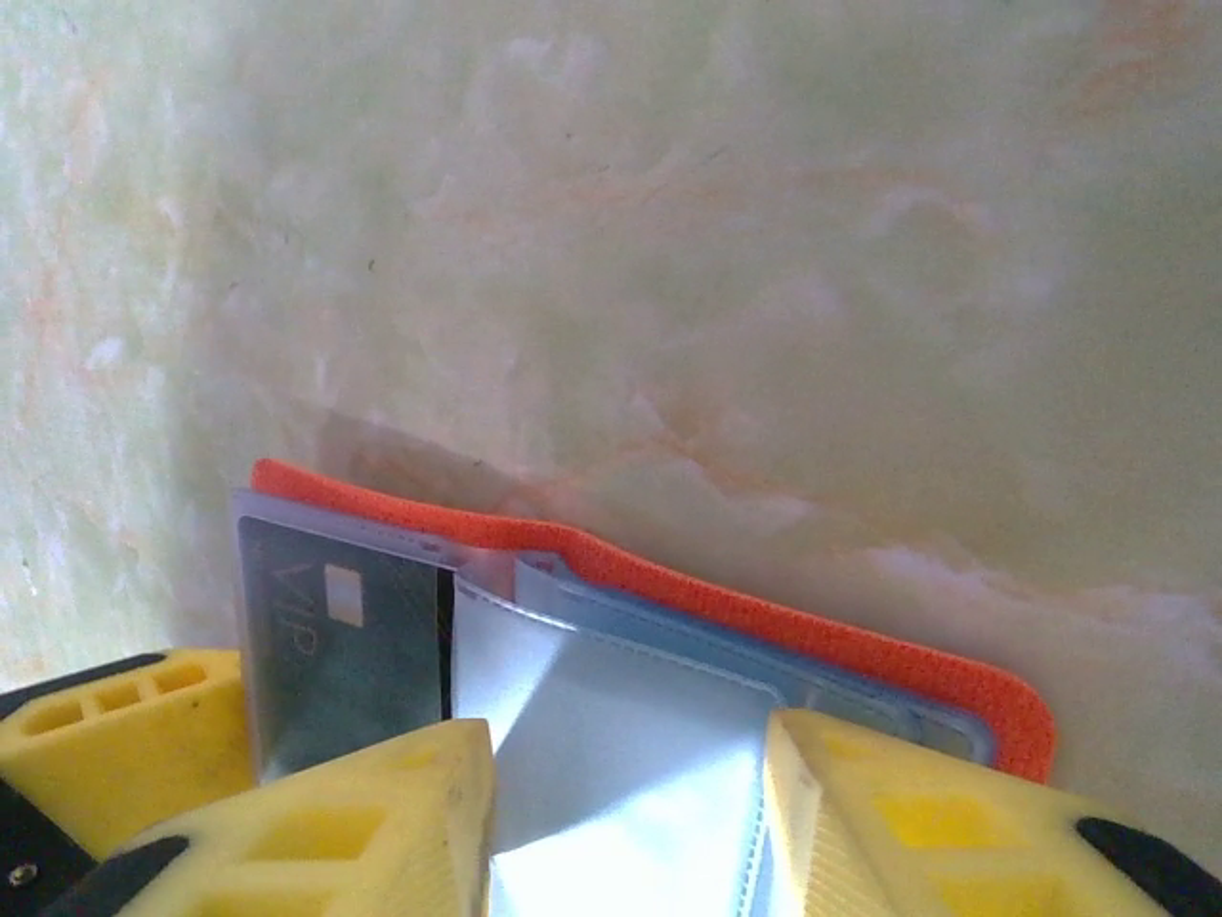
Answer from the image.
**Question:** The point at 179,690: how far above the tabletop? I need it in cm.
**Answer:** About 2.6cm.

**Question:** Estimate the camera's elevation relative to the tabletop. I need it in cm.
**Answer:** About 9.0cm.

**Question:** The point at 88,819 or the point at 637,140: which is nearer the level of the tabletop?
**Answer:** The point at 637,140.

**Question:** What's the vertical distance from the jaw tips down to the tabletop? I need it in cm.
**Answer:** About 2.2cm.

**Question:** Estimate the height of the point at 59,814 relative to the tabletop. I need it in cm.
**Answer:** About 5.1cm.

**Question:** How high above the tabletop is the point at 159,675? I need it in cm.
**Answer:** About 2.8cm.

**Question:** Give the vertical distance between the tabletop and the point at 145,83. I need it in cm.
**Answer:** About 0.0cm.

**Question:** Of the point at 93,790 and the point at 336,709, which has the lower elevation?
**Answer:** The point at 336,709.

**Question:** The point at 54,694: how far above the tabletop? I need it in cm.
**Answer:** About 4.5cm.

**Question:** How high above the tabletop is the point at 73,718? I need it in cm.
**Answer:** About 4.4cm.

